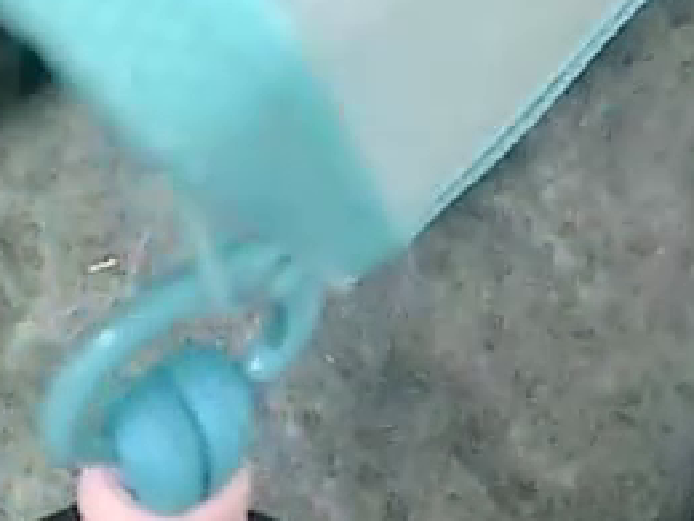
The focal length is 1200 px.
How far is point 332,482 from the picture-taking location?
0.185 metres

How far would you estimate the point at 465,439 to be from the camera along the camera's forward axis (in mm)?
188

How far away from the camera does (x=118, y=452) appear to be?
0.109m

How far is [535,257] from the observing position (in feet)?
0.614

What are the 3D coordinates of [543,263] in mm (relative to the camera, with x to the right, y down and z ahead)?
(30, 1, 187)

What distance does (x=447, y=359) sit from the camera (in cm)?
18.7

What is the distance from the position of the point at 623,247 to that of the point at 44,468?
9.5cm

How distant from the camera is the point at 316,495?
7.29 inches

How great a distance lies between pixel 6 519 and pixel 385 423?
0.060 metres

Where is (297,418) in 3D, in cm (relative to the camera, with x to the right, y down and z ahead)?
(-0.7, 2.4, 18.3)

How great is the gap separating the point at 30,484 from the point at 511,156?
0.088m

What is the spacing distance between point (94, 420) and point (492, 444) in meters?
0.092

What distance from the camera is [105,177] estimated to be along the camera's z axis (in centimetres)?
17.5

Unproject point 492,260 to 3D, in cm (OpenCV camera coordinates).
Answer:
(2.2, 0.0, 18.6)

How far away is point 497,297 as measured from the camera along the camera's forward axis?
0.187 meters

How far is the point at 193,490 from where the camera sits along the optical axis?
111 mm

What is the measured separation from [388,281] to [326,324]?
0.45 inches
